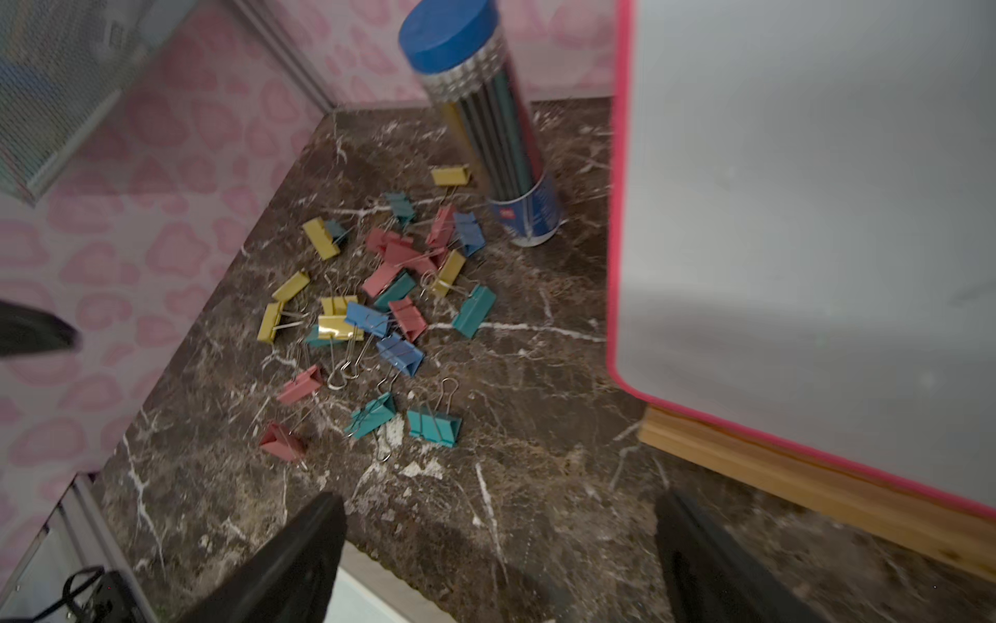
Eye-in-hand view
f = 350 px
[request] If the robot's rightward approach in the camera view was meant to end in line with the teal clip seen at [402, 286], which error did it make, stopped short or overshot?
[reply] Overshot.
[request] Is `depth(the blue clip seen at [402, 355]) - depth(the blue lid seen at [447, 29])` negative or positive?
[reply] Positive.
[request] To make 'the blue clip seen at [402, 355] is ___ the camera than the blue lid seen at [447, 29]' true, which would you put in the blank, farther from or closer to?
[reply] Farther from.
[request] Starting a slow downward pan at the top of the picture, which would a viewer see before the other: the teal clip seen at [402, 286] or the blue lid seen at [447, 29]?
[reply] The blue lid.
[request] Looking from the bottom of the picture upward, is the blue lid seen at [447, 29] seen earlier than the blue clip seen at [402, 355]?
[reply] No.
